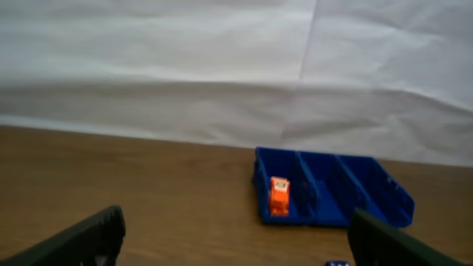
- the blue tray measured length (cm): 31.1
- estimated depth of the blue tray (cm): 53.5
